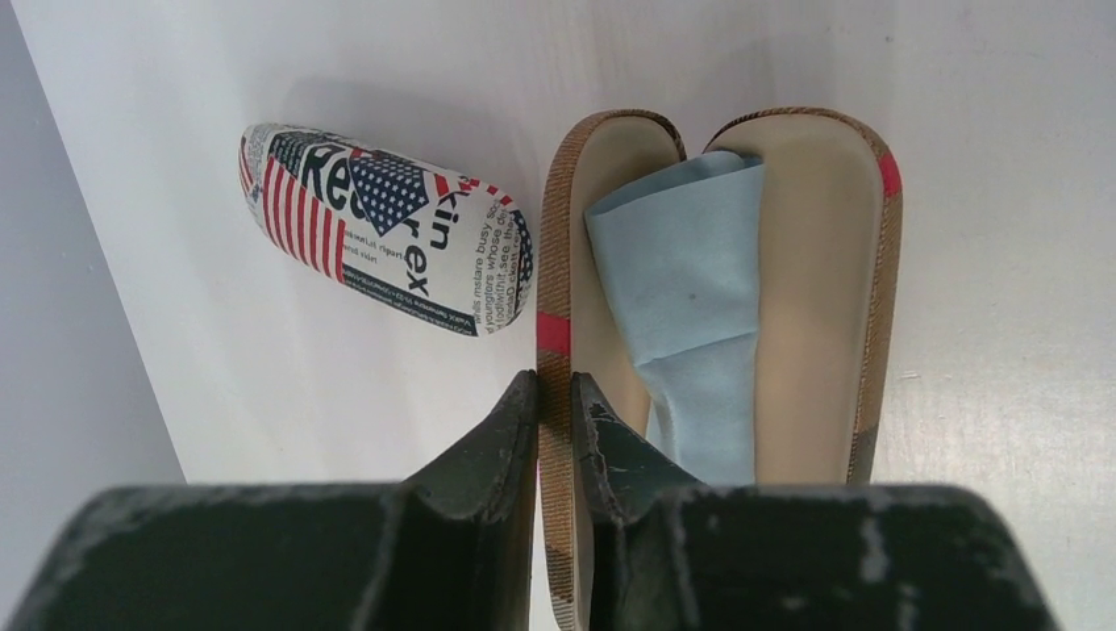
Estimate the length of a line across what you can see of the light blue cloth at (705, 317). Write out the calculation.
Physical span ≈ 4.1 cm
Edges: (613, 314), (756, 319)
Span in the image = √((756 − 613)² + (319 − 314)²) = 143 px
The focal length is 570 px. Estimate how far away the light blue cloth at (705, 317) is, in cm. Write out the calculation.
Depth = focal length × physical span ÷ span in the image = 570 × 4.1 ÷ 143 = 16.3 cm
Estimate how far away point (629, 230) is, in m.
0.15
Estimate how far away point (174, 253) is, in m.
0.37
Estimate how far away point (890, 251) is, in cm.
13.2
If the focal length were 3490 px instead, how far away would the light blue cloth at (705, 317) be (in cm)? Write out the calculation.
Depth = focal length × physical span ÷ span in the image = 3490 × 4.1 ÷ 143 = 100.1 cm
